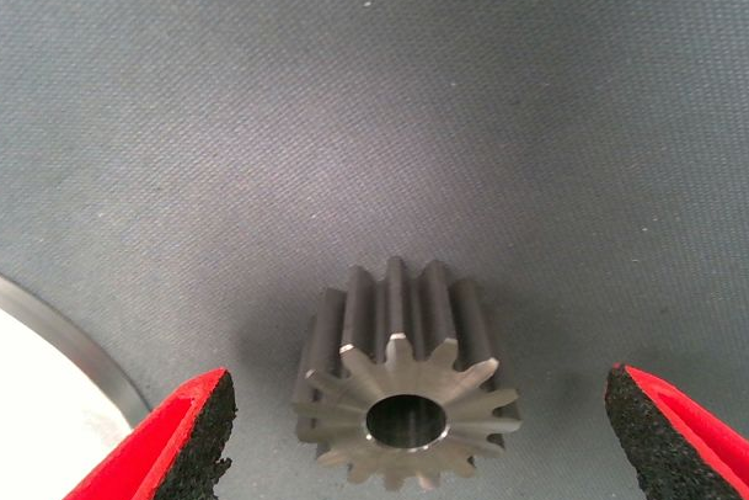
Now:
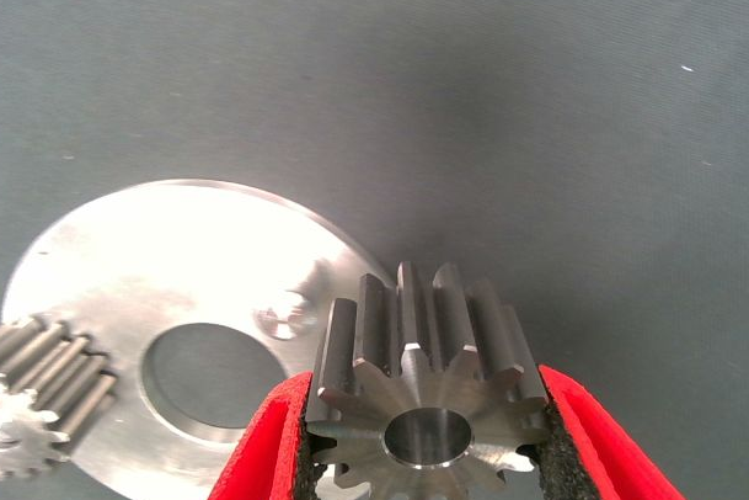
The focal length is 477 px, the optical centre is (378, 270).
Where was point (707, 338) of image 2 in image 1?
[524, 270]
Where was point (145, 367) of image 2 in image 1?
out of view
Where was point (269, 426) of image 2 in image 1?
on the gripper
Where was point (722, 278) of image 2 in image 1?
[511, 174]
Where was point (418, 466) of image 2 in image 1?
moved
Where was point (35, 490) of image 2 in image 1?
out of view
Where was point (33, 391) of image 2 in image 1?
out of view
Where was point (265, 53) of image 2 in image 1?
out of view
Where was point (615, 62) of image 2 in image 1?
out of view
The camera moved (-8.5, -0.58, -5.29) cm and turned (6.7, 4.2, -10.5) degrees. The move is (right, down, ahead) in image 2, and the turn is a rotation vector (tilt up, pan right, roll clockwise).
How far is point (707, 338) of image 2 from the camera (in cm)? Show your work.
Same point in image 1: (524, 270)
Lens distortion: small
Corrected for the turn = (524, 270) rotated by (-6.7, -4.2, 10.5) degrees = (480, 349)
Shift in x = 480 − 707 = -227 px
Pixels from centre = 480 − 378 = 102 px
Depth = (focal length × move right − pixels from centre × move ahead) ÷ shift = (477 × (-8.5) − 102 × (-5.29)) ÷ (-227) = (-4054.5 − (-539.58)) ÷ (-227) = -3514.92 ÷ (-227) = 15.5 cm
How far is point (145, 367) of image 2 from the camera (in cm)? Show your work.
Same point in image 1: out of view, so can't triangulate
Depth ≈ 15.5 cm
